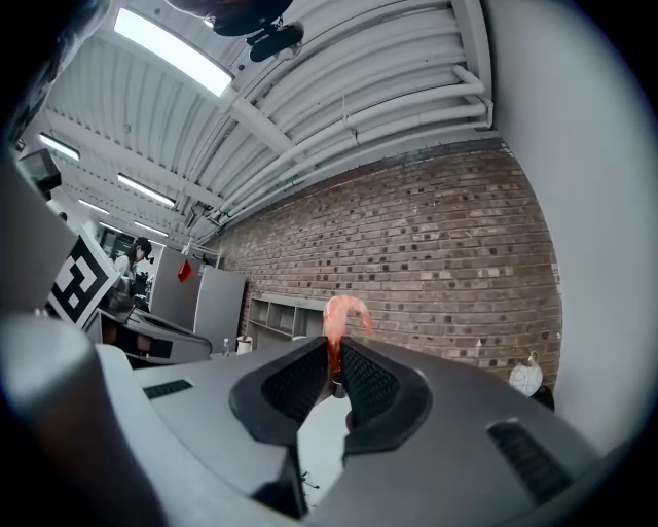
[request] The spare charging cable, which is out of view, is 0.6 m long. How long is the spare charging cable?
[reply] The spare charging cable is 0.6 m long.
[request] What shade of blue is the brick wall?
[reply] It's not blue; it's brown.
[request] What's the distance to the pink curled shrimp at (341,312) from the camera position (feet)? Number only.
[reply] 0.4
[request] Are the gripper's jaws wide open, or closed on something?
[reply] The jaws are closed on a pink object.
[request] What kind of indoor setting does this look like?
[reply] An office or workshop
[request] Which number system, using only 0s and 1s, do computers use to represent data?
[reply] Binary
